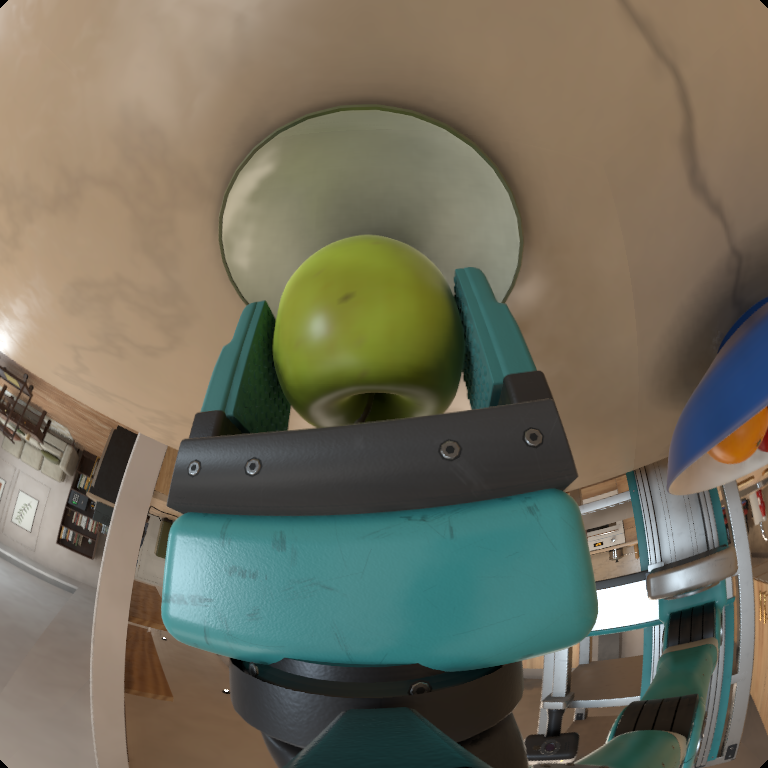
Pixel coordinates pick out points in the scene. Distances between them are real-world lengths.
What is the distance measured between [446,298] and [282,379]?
0.197 feet

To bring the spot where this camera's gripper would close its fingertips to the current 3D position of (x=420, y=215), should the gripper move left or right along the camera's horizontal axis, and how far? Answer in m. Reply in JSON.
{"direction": "right", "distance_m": 0.024}

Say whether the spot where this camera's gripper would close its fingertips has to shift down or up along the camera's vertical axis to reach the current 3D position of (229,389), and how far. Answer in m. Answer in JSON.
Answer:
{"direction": "down", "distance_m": 0.028}

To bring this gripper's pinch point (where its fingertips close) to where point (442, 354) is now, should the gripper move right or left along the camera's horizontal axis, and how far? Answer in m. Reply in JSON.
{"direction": "right", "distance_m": 0.025}

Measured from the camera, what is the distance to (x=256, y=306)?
0.12m

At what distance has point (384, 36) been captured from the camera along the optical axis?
6.9 cm

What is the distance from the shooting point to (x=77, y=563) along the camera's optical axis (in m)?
3.41

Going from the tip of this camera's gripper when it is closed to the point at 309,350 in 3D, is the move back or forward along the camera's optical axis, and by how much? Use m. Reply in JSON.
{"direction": "back", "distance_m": 0.037}

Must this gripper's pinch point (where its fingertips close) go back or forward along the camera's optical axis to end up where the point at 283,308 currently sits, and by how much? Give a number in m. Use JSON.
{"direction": "back", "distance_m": 0.026}

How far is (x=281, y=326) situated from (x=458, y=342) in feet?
0.19

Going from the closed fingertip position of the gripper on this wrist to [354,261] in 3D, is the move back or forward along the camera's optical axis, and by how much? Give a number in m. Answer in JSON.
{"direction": "back", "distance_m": 0.034}

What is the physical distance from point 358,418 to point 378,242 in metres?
0.06

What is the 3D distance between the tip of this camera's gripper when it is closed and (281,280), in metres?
0.07

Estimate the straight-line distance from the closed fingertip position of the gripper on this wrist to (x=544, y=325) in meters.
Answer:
0.12

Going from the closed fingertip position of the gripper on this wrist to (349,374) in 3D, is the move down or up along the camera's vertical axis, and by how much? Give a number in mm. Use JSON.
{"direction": "down", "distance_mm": 24}

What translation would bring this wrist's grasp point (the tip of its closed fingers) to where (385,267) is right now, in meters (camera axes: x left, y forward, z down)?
(-0.008, -0.035, -0.009)

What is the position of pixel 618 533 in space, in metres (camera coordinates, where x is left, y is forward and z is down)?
(-2.393, 2.453, 1.526)

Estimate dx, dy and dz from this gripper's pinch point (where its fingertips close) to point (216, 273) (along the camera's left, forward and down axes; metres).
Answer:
(0.092, 0.039, -0.039)

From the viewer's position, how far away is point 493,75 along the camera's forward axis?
3.09 inches

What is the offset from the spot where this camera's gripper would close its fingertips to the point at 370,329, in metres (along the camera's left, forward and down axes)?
(-0.004, -0.041, 0.012)
